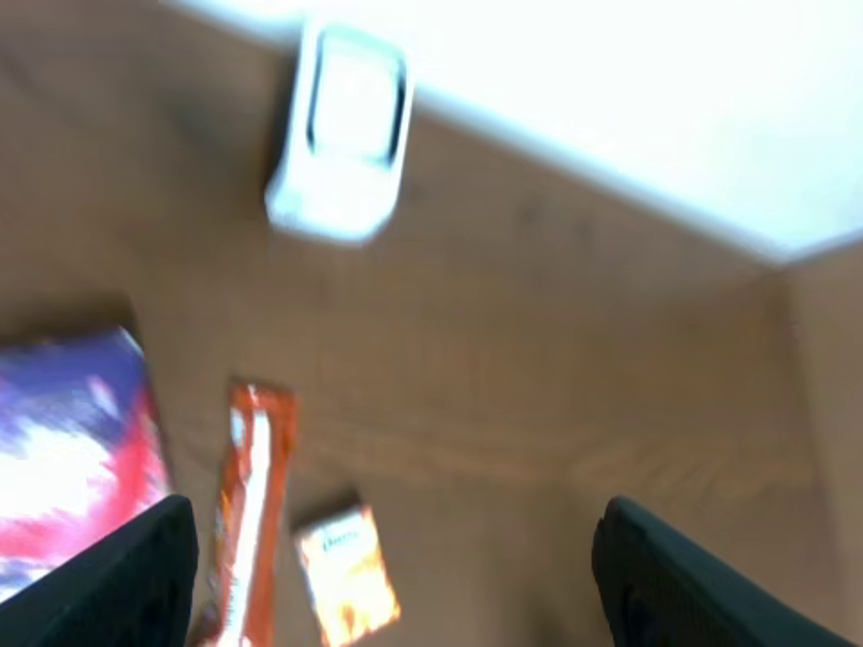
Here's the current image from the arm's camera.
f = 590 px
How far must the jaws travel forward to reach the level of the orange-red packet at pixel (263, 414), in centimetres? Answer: 25 centimetres from the fingertips.
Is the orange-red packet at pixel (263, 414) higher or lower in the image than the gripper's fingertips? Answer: In the image, the orange-red packet at pixel (263, 414) appears higher than the gripper's fingertips.
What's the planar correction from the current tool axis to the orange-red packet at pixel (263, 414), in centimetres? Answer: The sideways and vertical offset from the gripper's axis to the orange-red packet at pixel (263, 414) is 9 centimetres to the left and 15 centimetres down.
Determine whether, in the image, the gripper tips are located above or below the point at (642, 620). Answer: In the image, the gripper tips are above the point at (642, 620).
